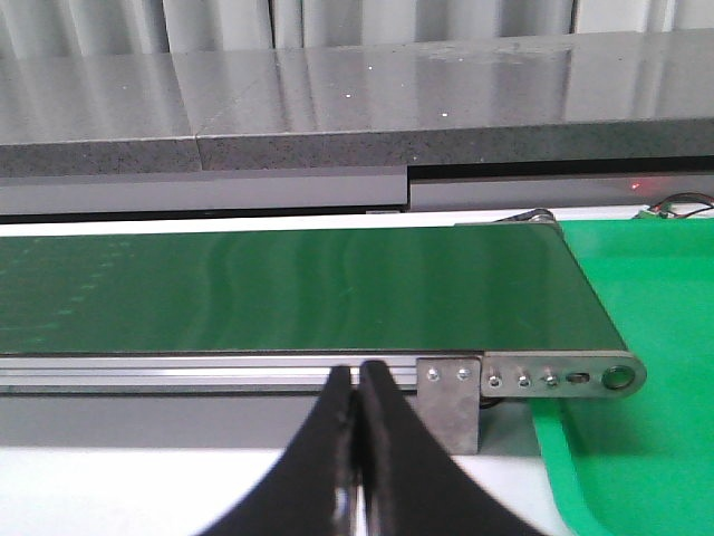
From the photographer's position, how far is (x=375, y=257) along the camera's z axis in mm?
387

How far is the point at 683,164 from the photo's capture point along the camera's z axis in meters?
0.588

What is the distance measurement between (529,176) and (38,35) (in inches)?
41.88

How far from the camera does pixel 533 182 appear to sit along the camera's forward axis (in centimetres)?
60.1

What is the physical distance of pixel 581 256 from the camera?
496 millimetres

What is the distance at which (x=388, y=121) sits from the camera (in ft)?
1.953

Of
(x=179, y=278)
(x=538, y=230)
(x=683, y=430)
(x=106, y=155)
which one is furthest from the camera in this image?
(x=106, y=155)

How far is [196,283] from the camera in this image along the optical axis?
0.369m

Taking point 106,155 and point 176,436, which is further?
point 106,155

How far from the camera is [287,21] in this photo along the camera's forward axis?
3.572ft

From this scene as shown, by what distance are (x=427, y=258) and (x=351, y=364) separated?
0.116 meters

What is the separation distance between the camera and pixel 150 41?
1122 millimetres

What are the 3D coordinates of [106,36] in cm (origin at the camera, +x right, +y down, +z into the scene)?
(-50.9, -45.0, 114.2)

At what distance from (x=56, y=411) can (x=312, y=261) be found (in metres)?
0.196

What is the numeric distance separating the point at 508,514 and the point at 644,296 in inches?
17.03

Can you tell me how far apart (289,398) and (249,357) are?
3.13 inches

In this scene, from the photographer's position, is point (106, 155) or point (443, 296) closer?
point (443, 296)

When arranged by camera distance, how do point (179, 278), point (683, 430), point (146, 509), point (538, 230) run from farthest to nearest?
1. point (538, 230)
2. point (179, 278)
3. point (683, 430)
4. point (146, 509)

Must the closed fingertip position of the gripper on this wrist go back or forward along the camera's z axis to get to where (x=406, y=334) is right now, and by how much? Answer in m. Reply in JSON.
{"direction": "forward", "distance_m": 0.189}

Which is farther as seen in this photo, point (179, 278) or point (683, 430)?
point (179, 278)

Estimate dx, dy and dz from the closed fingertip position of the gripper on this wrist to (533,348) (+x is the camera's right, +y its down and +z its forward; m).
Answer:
(0.091, 0.017, 0.171)

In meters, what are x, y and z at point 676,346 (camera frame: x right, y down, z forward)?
(0.224, 0.063, 0.384)

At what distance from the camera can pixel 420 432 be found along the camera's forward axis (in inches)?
3.34

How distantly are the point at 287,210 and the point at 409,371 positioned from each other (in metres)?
0.372

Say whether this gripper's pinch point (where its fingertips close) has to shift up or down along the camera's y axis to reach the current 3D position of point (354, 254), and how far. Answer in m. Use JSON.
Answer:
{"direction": "up", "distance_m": 0.033}

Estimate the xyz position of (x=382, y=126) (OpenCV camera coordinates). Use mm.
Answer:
(30, -135, 580)

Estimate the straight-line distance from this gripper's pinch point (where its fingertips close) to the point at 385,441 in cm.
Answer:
3.5
